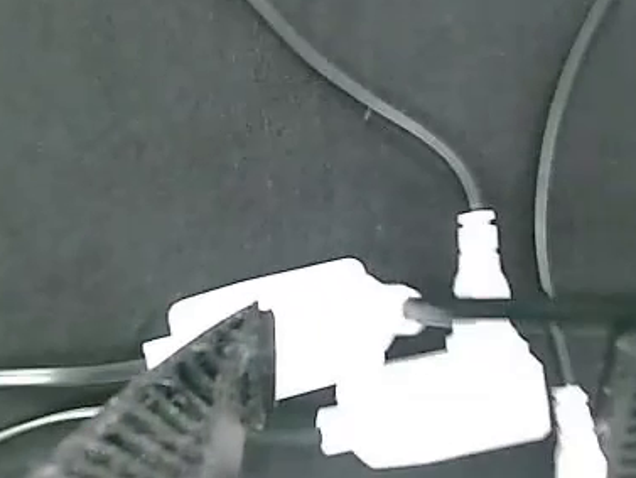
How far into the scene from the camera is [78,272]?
20.8 centimetres

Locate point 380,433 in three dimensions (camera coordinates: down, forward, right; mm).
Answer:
(49, 192, 16)

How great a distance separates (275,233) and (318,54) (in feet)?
0.177

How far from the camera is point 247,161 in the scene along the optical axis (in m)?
0.217

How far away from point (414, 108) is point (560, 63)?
5.1 cm

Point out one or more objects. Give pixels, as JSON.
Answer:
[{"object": "small white connector", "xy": [481, 257]}, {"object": "thin black wire", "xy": [289, 34]}]

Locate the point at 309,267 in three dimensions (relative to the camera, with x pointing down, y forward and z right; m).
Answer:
(0.008, 0.217, -0.002)

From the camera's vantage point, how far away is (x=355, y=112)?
0.731 feet

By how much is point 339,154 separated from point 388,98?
23 mm

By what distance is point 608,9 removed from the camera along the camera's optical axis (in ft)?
0.784

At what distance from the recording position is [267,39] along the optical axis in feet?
0.724

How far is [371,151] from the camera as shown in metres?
0.223

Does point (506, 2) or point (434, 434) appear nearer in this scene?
point (434, 434)

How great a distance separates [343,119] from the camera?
222mm

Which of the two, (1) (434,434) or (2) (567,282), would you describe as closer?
(1) (434,434)

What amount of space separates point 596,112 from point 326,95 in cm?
8.6

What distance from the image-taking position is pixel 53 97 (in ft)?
0.691
